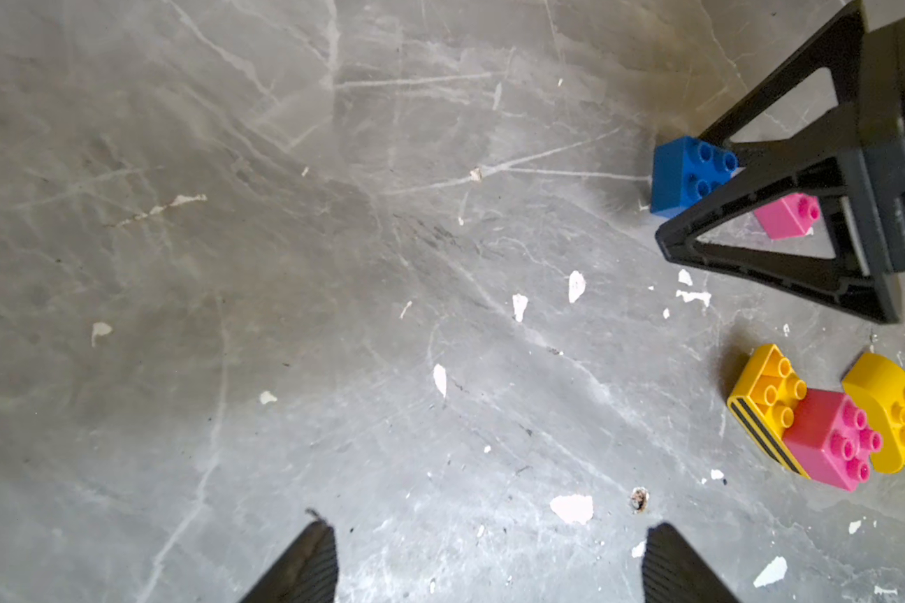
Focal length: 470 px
The planar move that aligns the end effector with the blue brick is 91 millimeters to the right and 36 millimeters up.
The camera is separated from the blue brick by 207 millimeters.
